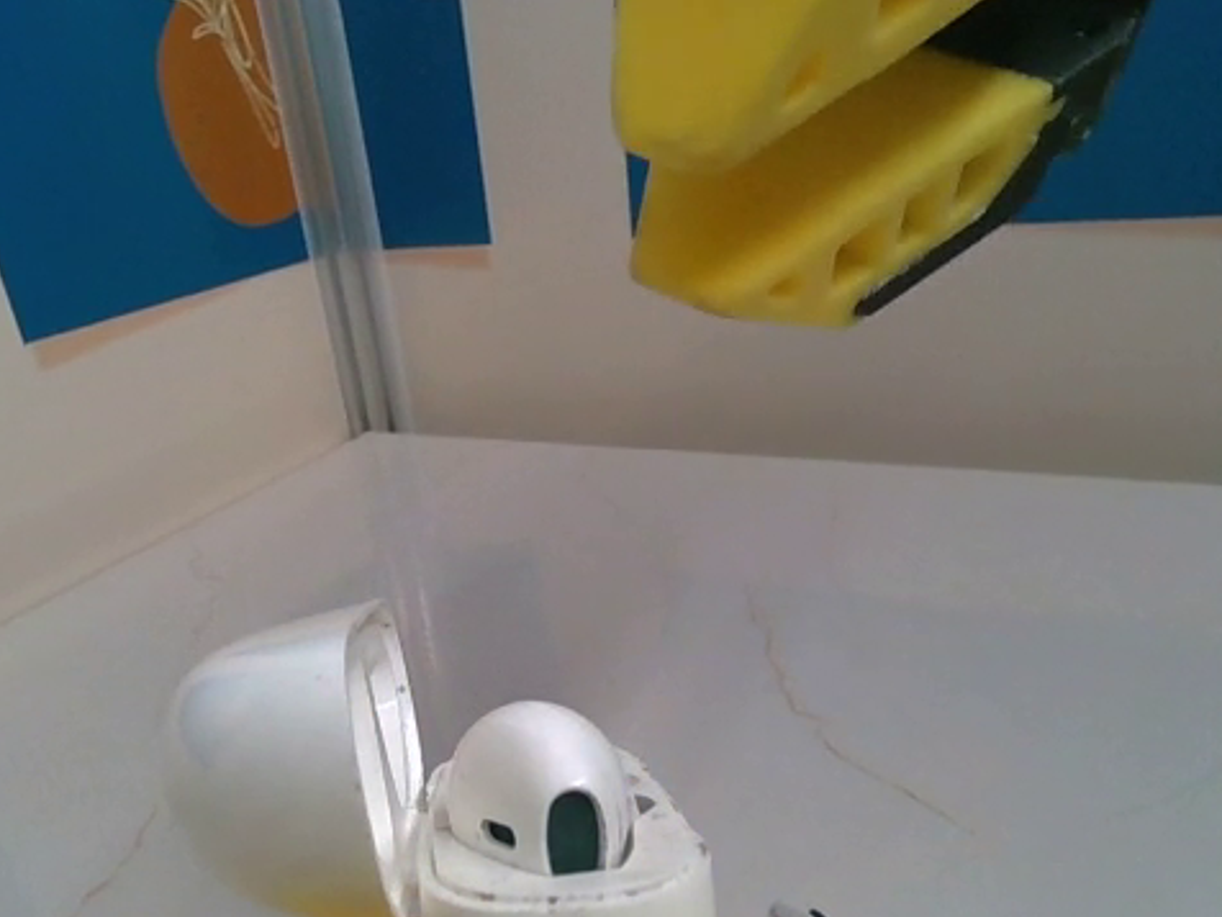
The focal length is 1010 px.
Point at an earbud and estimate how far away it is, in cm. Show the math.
Location: (540, 800)
Edges: (452, 765), (633, 811)
Size in pixels = √((633 - 452)² + (811 - 765)²) = 187 px
Actual size ≈ 1.3 cm
Distance = focal length × actual size / size in pixels = 1010 × 1.3 / 187 = 7.0 cm
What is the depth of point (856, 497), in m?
0.564
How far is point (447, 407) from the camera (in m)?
0.808
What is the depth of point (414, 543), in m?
0.575
